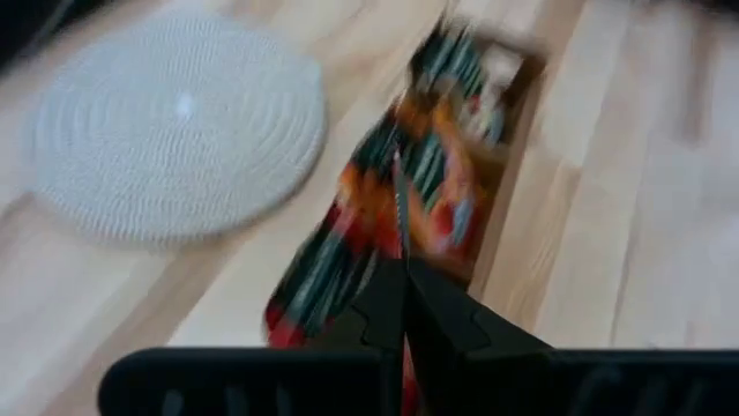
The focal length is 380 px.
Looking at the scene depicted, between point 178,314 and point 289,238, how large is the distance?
0.238ft

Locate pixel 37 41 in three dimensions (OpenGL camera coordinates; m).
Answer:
(-0.249, 0.127, -0.276)

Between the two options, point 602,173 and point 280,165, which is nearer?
point 280,165

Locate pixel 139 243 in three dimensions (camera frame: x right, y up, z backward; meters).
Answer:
(-0.135, -0.018, -0.216)

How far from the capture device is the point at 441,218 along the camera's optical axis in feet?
0.63

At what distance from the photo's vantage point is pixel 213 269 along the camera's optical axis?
0.21 m

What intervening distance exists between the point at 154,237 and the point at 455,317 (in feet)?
0.66

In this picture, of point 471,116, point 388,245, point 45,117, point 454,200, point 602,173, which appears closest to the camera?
point 388,245

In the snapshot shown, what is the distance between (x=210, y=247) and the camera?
0.725 ft

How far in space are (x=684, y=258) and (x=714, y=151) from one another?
4.64 inches

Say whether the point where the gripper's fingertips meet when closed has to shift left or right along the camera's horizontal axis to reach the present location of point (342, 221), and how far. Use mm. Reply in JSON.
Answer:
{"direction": "left", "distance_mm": 23}

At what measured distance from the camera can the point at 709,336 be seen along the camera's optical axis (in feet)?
0.75

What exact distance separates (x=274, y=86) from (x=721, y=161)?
0.36 meters

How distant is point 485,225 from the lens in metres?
0.20

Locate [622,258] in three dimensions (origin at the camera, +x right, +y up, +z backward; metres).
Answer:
(0.168, -0.031, -0.248)

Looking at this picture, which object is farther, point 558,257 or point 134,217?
point 558,257

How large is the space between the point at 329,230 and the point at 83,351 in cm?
14.6

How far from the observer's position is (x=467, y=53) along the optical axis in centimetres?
22.0

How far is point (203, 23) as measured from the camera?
0.982 feet

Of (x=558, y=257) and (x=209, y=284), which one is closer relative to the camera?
(x=209, y=284)

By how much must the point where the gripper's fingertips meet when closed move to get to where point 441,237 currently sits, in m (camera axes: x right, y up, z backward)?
(0.025, 0.006, -0.081)

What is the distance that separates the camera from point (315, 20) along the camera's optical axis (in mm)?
328

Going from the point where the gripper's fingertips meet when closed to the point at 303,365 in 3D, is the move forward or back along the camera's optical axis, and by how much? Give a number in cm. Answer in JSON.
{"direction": "back", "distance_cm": 7.5}

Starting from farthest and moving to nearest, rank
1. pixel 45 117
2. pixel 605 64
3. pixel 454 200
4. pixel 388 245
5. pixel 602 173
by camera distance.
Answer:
1. pixel 605 64
2. pixel 602 173
3. pixel 45 117
4. pixel 454 200
5. pixel 388 245

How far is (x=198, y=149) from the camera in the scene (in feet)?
0.80

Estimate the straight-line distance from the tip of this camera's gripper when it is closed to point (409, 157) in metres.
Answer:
0.09

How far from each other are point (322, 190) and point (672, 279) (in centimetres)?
23.9
